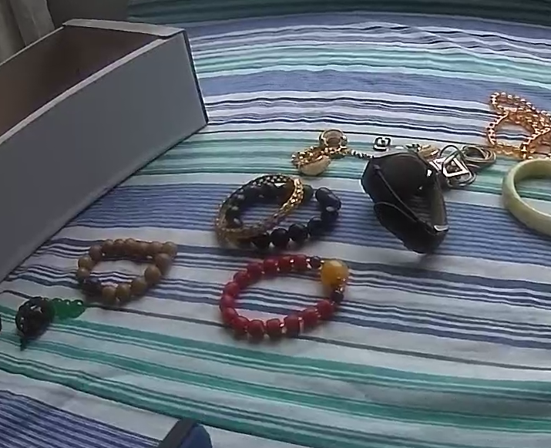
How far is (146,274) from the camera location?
0.315 meters

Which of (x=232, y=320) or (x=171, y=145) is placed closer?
(x=232, y=320)

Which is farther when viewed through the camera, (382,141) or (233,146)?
(233,146)

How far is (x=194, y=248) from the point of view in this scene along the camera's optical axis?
1.093 feet

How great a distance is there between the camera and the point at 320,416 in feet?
0.728

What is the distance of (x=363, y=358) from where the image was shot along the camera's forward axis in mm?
241

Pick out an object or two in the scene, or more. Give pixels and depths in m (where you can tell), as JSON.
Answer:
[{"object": "gold chain", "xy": [521, 133]}, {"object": "pendant", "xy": [51, 312], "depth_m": 0.316}, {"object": "red bracelet", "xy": [243, 322]}]

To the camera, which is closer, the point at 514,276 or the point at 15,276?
the point at 514,276

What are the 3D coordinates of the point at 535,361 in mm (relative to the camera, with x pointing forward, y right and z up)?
(214, 135, -71)

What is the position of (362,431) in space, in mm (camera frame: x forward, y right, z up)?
(210, 39, -100)

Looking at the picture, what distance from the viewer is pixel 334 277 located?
0.896 feet

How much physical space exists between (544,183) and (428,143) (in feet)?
0.331

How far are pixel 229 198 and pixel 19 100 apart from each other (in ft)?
1.421

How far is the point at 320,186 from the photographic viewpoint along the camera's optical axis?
355 millimetres

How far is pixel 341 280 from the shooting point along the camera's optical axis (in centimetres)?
27.2

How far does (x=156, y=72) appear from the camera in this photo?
15.62 inches

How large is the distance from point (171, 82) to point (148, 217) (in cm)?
12.7
